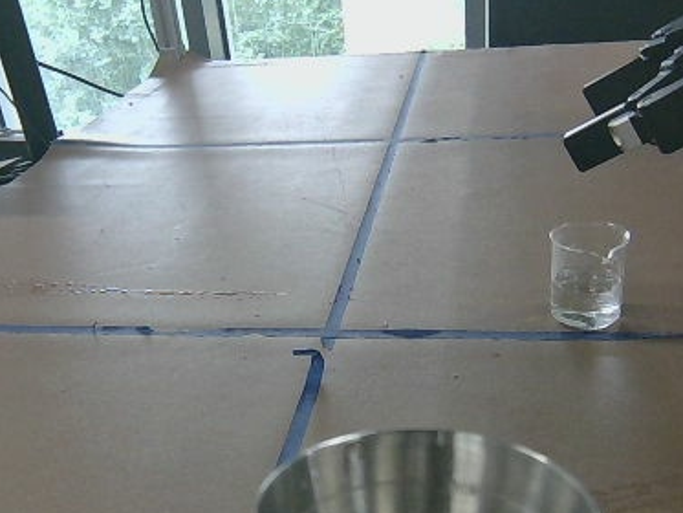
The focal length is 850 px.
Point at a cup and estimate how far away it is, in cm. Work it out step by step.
Pixel: (588, 266)
Edges: (552, 275), (623, 275)
Size in the image = 623 − 552 = 71 px
Physical size ≈ 4.5 cm
Distance from the camera = focal length × physical size ÷ size in the image = 850 × 4.5 ÷ 71 = 53.9 cm
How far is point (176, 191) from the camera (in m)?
0.84
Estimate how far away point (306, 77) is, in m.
1.18
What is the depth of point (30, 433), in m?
0.51
